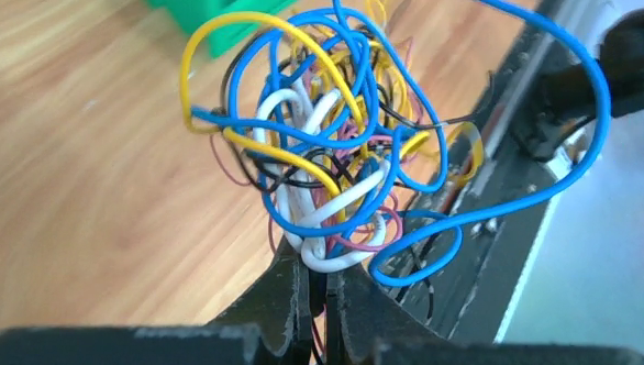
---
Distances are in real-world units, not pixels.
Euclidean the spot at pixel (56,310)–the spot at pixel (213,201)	11.4 centimetres
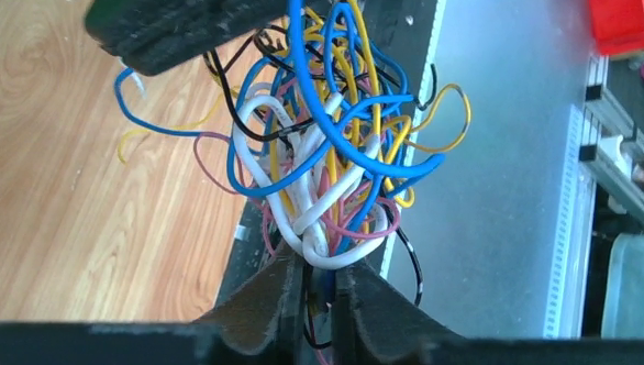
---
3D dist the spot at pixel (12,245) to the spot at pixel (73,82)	10.2 centimetres
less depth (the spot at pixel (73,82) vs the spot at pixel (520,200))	the spot at pixel (73,82)
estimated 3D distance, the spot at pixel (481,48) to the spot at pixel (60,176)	48.8 centimetres
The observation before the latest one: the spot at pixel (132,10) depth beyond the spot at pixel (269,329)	24.2 centimetres
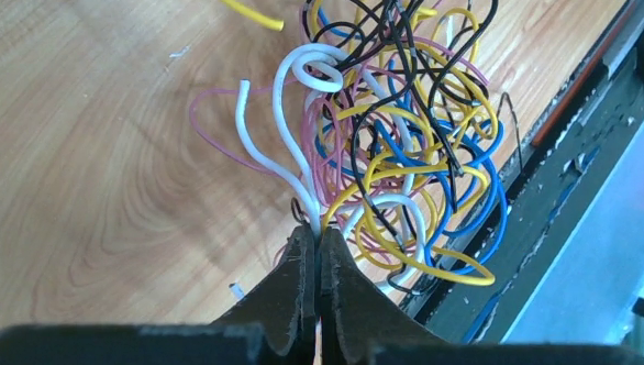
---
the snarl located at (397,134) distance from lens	17.3 centimetres
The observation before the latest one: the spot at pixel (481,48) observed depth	58.2 centimetres
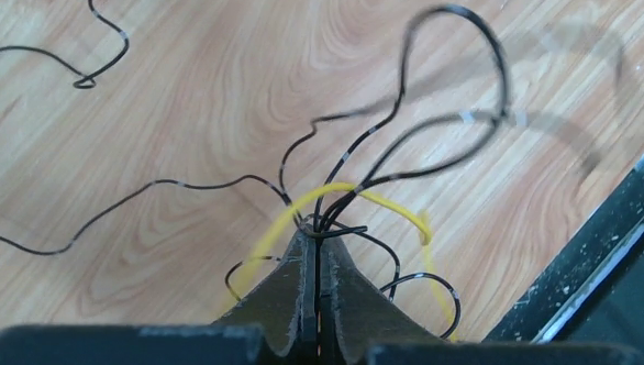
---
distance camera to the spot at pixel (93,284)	22.1 centimetres
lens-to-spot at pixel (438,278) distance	25.0 centimetres
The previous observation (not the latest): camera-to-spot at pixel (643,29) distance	40.7 centimetres
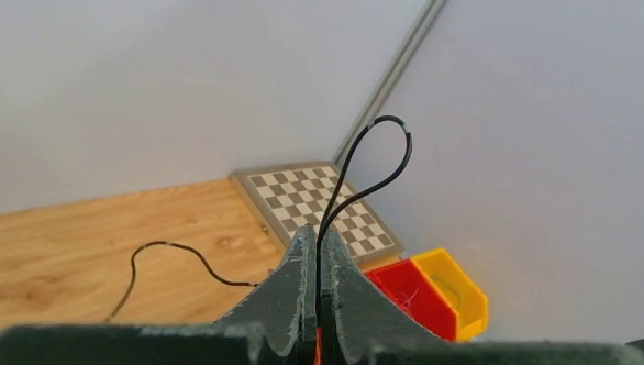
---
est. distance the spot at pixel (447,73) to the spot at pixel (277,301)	98.2 centimetres
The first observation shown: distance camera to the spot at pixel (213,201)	32.8 centimetres
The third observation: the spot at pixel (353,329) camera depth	7.5 centimetres
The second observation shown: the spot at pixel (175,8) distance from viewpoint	8.5 centimetres
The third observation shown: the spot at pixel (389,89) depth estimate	17.0 centimetres
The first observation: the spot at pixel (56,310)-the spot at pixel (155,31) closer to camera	the spot at pixel (56,310)
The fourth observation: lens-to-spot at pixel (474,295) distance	25.4 centimetres
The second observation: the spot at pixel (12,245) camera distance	26.7 centimetres
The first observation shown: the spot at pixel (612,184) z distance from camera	66.0 centimetres
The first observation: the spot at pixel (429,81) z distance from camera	47.7 centimetres
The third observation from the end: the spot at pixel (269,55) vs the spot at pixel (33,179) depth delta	3.8 centimetres
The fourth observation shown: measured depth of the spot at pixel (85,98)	21.3 centimetres
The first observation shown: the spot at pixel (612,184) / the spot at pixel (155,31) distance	62.9 centimetres
